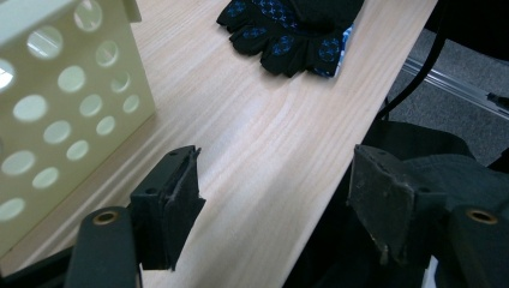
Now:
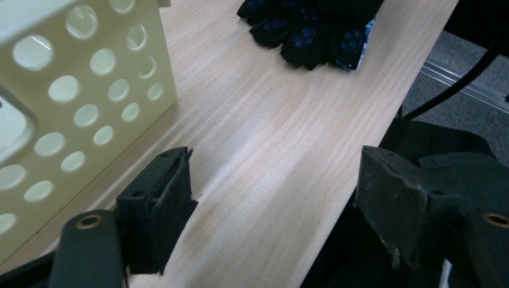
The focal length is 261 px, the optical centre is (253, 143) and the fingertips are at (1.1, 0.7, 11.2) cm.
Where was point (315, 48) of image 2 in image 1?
[293, 56]
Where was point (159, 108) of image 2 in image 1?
[136, 120]
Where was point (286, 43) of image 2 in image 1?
[265, 51]
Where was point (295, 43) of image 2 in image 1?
[274, 51]
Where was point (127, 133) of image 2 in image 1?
[104, 146]
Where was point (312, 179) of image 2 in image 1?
[290, 188]
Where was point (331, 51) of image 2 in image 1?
[309, 58]
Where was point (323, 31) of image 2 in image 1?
[301, 39]
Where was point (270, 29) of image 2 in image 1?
[249, 37]
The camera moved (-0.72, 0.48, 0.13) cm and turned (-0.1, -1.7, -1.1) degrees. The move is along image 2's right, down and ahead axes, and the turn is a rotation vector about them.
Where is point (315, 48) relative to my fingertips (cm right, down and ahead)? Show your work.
Same point in image 1: (293, 56)
Lens distortion: small
Corrected for the turn = (293, 56) rotated by (0.1, 1.7, 1.1) degrees = (303, 56)
Parallax in x = 303 - 315 = -12 px
Pixels from centre = 303 - 253 = 50 px
Depth = (focal length × move right - pixels from centre × move ahead) / parallax = (261 × (-0.72) - 50 × 0.13) / (-12) = (-187.92 - 6.5) / (-12) = -194.42 / (-12) = 16.2 cm
Right of the camera = (x - centre x) × depth / focal length = (315 - 253) × 16.2 / 261 = 3.8 cm
Down from the camera = (y - centre y) × depth / focal length = (48 - 143) × 16.2 / 261 = -5.9 cm
Offset = (right, down, depth) - fingertips = (3.8, -5.9, 16.2) - (1.1, 0.7, 11.2) = (2.7, -6.6, 5.0) cm
Between the fingers? no
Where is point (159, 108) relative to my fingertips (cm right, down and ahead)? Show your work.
Same point in image 1: (136, 120)
Lens distortion: small
Corrected for the turn = (136, 120) rotated by (0.1, 1.7, 1.1) degrees = (146, 118)
Parallax in x = 146 - 159 = -13 px
Pixels from centre = 146 - 253 = -107 px
Depth = (focal length × move right - pixels from centre × move ahead) / parallax = (261 × (-0.72) - (-107) × 0.13) / (-13) = (-187.92 - (-13.91)) / (-13) = -174.01 / (-13) = 13.4 cm
Right of the camera = (x - centre x) × depth / focal length = (159 - 253) × 13.4 / 261 = -4.8 cm
Down from the camera = (y - centre y) × depth / focal length = (108 - 143) × 13.4 / 261 = -1.8 cm
Offset = (right, down, depth) - fingertips = (-4.8, -1.8, 13.4) - (1.1, 0.7, 11.2) = (-5.9, -2.5, 2.2) cm
Between the fingers? no
